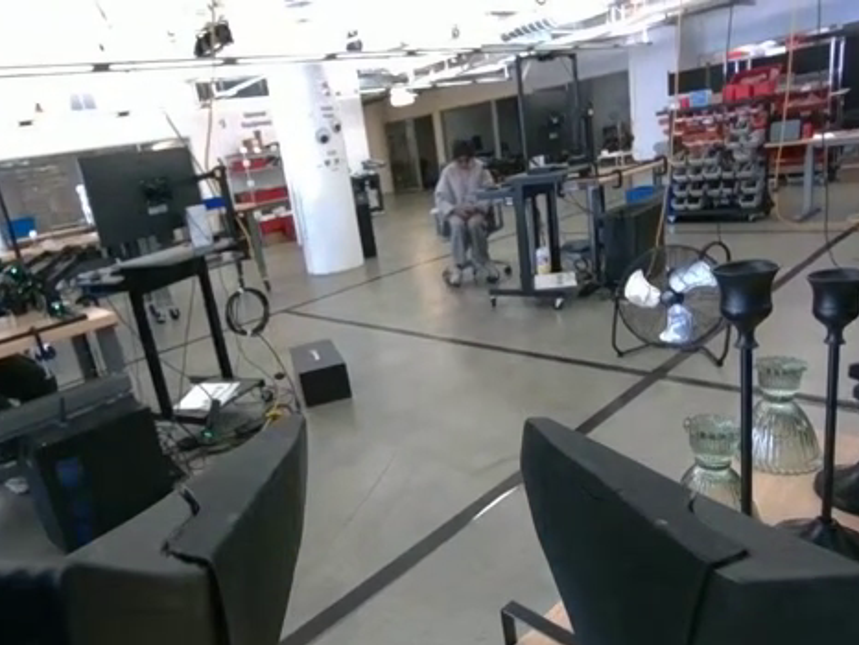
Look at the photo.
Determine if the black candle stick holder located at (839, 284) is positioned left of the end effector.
no
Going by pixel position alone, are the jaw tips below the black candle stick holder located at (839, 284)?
Yes.
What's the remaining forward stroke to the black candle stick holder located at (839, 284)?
The fingertips would come level with the black candle stick holder located at (839, 284) after a forward move of 25.4cm.
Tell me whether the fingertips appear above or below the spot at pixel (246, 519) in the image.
The fingertips appear above the spot at pixel (246, 519) in the image.
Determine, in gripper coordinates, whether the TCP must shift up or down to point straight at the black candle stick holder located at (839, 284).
In gripper coordinates, pointing straight at the black candle stick holder located at (839, 284) requires the gripper to move down.
